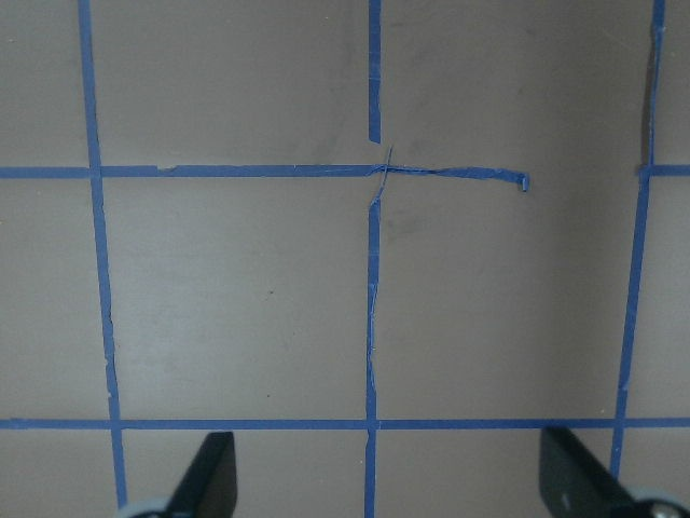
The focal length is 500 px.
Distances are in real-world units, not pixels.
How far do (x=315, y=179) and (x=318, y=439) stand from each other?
0.247 m

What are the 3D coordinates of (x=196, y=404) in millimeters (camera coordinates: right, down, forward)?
(-142, 136, 476)

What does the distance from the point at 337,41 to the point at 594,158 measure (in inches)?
9.56

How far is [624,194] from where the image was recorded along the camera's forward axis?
441mm

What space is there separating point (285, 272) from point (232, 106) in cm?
15.1

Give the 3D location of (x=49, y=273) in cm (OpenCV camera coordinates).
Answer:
(-27.0, 1.1, 45.4)

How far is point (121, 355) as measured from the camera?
0.467 m

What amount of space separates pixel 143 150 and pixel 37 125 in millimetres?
94

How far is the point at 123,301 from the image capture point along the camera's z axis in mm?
458

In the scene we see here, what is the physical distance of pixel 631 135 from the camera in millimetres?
432

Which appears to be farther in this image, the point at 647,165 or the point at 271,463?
the point at 271,463

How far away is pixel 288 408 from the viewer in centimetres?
47.6

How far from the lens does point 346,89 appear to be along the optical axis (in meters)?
0.426

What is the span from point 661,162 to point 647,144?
0.021m

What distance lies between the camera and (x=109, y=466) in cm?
48.7

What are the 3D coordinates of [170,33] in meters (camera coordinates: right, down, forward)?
(-0.147, -0.190, 0.418)

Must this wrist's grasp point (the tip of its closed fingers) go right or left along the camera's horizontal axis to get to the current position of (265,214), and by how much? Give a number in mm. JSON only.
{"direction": "left", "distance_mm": 84}

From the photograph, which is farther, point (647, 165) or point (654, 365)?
point (654, 365)

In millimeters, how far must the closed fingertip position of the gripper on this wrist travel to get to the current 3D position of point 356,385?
318

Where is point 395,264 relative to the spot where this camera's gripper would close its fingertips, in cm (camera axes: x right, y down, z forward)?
(3.2, -5.4, 29.2)

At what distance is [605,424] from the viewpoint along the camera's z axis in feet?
1.570

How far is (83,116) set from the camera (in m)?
0.430

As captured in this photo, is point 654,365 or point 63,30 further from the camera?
point 654,365

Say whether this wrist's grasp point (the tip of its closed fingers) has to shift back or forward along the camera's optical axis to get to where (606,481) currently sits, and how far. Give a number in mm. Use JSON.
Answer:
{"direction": "back", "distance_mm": 47}

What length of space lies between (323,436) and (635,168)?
37.3 cm
